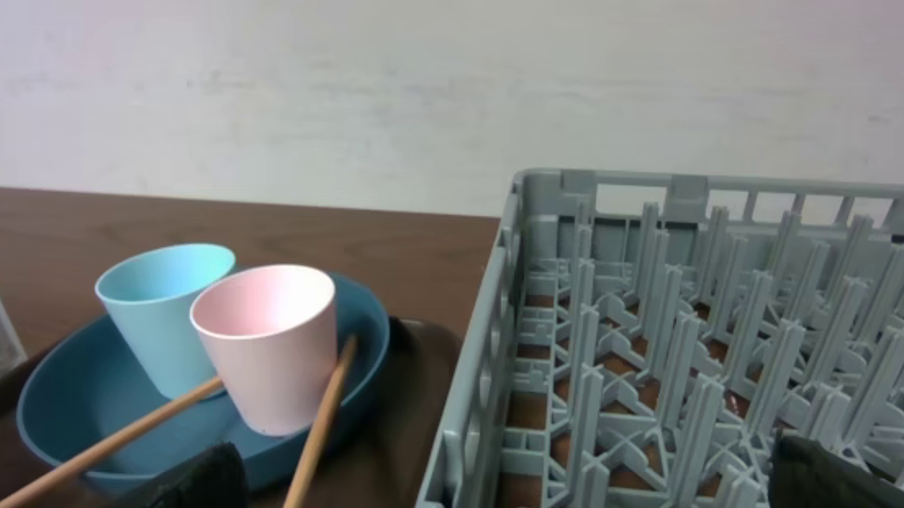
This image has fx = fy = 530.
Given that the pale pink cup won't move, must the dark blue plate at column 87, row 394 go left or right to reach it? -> Right
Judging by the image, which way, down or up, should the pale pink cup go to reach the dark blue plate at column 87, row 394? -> Down
